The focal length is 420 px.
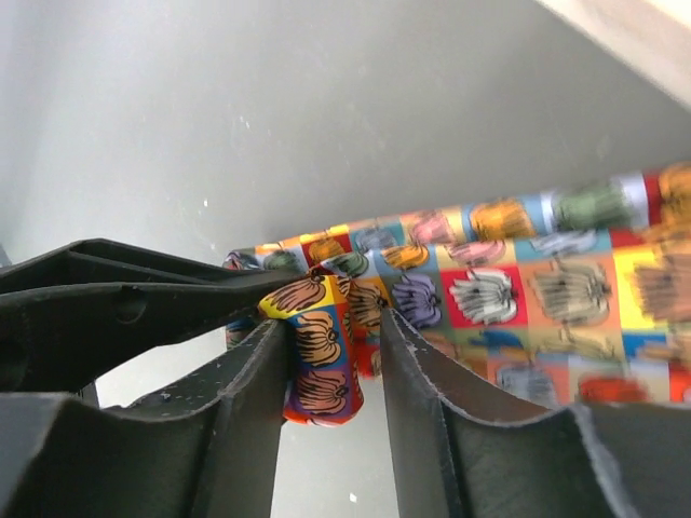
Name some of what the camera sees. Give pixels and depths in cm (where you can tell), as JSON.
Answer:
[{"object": "small roll", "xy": [325, 368], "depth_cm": 13.3}, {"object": "ties", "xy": [518, 281]}]

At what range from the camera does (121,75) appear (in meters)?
0.22

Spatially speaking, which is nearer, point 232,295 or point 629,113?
point 629,113

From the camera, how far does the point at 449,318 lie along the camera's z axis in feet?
0.39

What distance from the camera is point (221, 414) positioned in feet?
0.23

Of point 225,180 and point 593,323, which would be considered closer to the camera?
point 593,323

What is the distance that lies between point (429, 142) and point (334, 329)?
66 millimetres

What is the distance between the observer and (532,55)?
0.11m

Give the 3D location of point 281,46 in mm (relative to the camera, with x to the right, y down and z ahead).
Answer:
(-24, -82, 159)

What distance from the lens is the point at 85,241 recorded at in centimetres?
13.8

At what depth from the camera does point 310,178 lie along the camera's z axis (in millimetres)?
162

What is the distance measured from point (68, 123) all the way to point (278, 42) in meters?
0.18

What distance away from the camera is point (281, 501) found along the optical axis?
0.20 m

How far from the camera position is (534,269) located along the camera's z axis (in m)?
0.10

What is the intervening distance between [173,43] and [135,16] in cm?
3.4

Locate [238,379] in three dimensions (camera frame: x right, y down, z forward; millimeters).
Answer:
(-22, 24, 87)

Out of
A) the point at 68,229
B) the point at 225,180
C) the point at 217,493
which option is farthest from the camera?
the point at 68,229

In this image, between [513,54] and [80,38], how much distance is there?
24.1 cm
